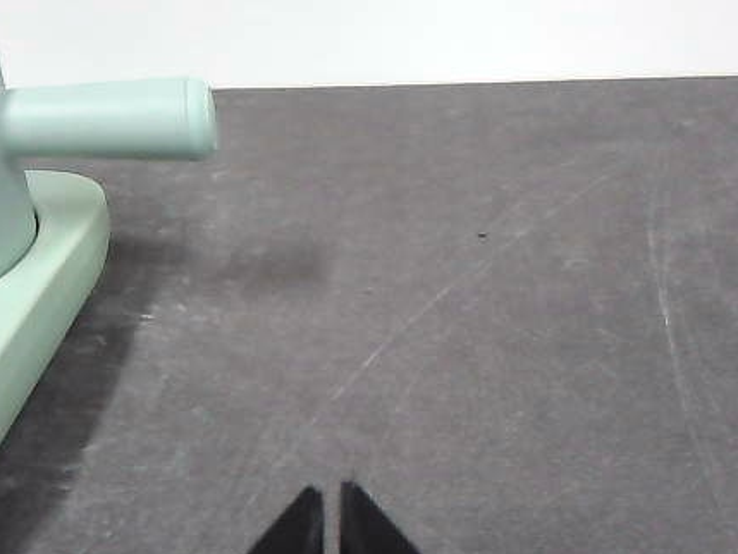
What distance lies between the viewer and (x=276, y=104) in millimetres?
661

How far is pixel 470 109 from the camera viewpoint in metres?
0.65

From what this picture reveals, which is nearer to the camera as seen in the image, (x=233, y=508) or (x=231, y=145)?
(x=233, y=508)

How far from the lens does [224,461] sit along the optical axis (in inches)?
11.44

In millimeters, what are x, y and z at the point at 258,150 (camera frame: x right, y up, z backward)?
(-81, 92, -571)

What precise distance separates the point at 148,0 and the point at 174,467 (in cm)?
49.5

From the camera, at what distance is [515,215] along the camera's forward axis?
47.6 centimetres

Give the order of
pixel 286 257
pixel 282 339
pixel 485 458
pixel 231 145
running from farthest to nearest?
pixel 231 145 > pixel 286 257 > pixel 282 339 > pixel 485 458

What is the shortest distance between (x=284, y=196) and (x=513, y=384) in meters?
0.23

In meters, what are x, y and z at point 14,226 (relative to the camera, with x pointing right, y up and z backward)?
(-0.143, 0.021, -0.309)

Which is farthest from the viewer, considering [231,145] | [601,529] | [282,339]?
[231,145]

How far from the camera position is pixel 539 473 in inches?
11.27

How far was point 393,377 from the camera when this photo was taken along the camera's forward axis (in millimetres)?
337

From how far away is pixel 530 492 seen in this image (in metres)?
0.28

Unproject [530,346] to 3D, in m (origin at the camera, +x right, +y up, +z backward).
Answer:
(0.073, -0.032, -0.356)

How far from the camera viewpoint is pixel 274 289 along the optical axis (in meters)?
0.40

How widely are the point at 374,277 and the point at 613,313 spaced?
12.0 cm

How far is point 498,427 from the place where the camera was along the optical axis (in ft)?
1.01

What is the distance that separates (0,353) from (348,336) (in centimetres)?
15.5

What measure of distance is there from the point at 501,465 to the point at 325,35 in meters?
0.48

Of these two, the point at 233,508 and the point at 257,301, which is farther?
the point at 257,301

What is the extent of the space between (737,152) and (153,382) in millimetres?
432

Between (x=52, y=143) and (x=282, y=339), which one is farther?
(x=282, y=339)
